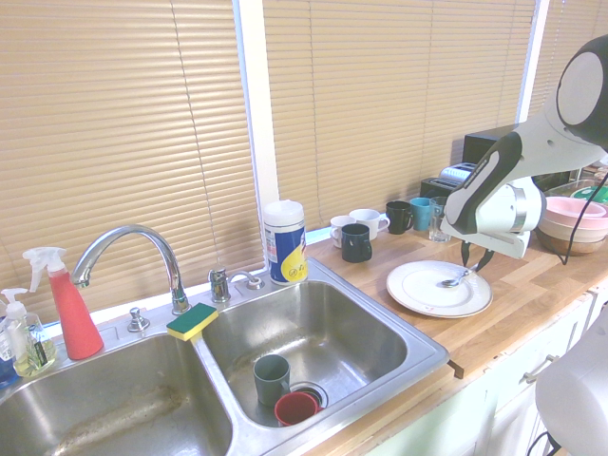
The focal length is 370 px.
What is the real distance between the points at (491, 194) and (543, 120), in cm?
15.2
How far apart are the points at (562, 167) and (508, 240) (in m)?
0.348
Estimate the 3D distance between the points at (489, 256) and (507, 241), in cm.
7.1
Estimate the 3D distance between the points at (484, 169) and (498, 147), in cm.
4.7
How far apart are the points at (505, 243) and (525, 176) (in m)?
0.328
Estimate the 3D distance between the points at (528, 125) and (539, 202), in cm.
20.4
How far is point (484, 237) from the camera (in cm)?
89.4
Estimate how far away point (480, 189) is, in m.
0.648
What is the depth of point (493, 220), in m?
0.712
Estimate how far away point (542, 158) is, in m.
0.545
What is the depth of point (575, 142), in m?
0.502
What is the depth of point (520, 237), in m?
0.828
